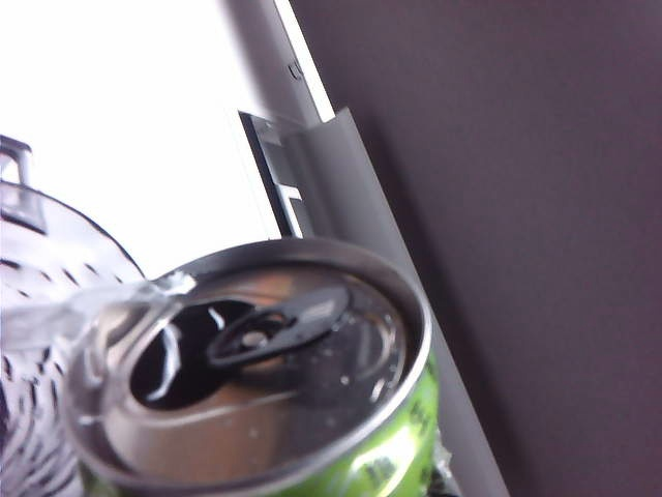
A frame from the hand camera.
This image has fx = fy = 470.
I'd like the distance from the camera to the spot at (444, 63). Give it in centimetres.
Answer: about 42.7 centimetres
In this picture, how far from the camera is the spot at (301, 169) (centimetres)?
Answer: about 43.5 centimetres
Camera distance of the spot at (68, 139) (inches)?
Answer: about 9.8 inches
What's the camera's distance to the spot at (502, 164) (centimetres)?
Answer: about 39.6 centimetres
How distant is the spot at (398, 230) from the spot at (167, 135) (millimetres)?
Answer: about 202 millimetres
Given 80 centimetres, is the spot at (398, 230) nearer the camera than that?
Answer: yep
